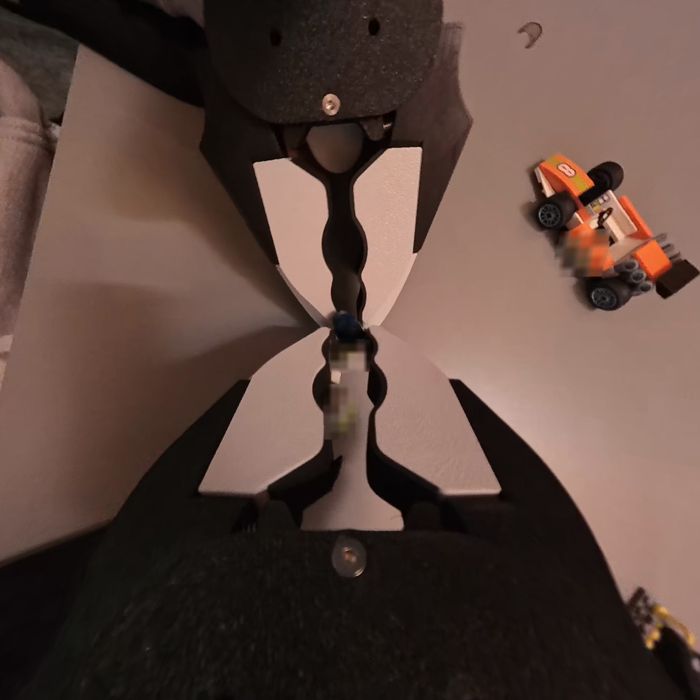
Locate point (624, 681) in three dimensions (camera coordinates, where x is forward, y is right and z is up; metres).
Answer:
(0.038, 0.035, -0.043)

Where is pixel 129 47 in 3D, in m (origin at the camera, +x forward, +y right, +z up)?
(0.170, -0.128, 0.175)

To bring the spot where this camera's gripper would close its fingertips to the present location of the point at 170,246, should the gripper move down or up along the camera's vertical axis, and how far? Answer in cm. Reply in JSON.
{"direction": "up", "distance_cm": 5.3}

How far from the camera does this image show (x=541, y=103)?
211mm

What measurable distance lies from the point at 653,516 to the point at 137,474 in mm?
318

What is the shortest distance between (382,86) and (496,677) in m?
0.14

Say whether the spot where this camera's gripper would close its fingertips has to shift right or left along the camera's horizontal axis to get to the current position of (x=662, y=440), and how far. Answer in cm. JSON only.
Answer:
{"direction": "right", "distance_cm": 21.0}

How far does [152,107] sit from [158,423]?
19.2cm

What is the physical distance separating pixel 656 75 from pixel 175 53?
34.1 cm

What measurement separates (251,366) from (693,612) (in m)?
0.32

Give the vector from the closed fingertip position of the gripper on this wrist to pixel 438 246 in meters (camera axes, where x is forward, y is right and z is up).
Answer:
(0.049, 0.058, 0.060)

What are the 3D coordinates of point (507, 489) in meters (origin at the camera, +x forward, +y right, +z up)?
(0.064, 0.034, -0.030)

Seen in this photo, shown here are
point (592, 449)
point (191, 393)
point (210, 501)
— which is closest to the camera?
point (210, 501)

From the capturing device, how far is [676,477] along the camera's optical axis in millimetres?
196

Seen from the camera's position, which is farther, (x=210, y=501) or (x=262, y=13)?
(x=262, y=13)

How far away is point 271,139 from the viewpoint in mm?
108

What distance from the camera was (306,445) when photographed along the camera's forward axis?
0.240 feet

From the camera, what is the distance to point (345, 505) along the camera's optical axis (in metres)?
0.17

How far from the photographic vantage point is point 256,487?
64mm

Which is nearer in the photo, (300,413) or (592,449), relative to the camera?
(300,413)

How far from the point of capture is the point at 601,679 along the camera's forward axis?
3.8cm

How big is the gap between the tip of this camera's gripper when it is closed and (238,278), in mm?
83

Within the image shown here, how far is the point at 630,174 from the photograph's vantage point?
0.21 meters

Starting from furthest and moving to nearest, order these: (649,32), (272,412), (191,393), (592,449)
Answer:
(649,32), (592,449), (191,393), (272,412)

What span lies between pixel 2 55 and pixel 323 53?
145.0 cm

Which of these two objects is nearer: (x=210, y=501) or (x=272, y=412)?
(x=210, y=501)

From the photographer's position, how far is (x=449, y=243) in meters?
0.19
